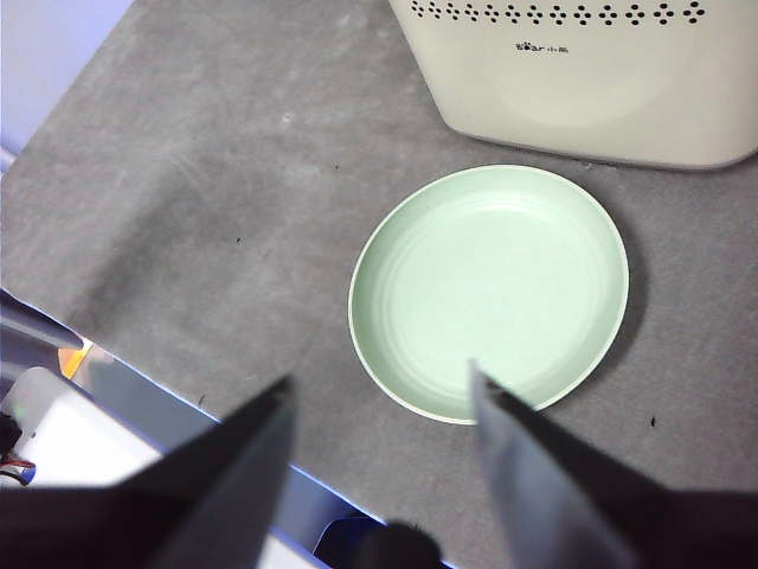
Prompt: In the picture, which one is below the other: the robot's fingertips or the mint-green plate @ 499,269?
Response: In the picture, the robot's fingertips are below the mint-green plate @ 499,269.

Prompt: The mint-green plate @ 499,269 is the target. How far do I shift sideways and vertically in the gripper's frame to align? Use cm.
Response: Go 8.2 cm right and 6.0 cm down.

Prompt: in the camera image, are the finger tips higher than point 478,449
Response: Yes.

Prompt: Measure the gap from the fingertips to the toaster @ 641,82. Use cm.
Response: Distance is 26.5 cm.

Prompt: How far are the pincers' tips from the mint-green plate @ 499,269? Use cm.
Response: Close to 27.3 cm.

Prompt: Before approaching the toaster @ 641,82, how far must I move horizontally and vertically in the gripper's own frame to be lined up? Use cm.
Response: The gripper should go 14.5 cm right and 6.8 cm up.

